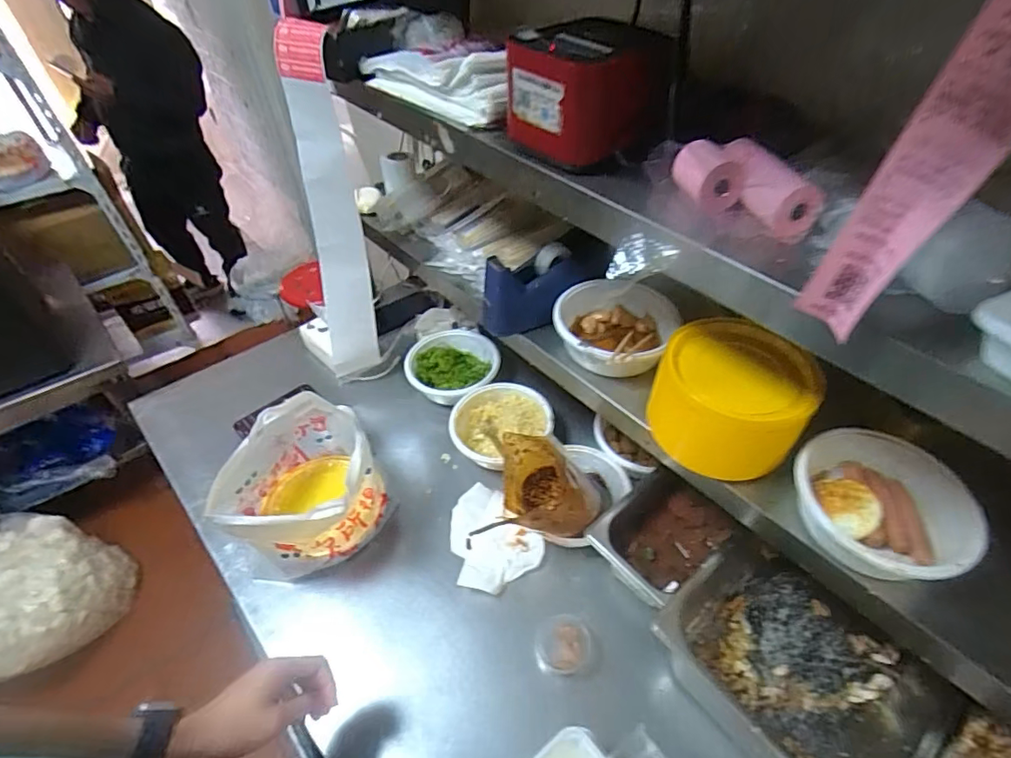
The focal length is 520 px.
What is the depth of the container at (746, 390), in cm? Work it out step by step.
Endpoints: (658, 364), (801, 435)
Actual size: about 18.2 cm
Apparent size = sqrt((801 - 658)^2 + (435 - 364)^2) = 160 px
Depth = focal length * actual size / apparent size = 520 * 18.2 / 160 = 59.1 cm
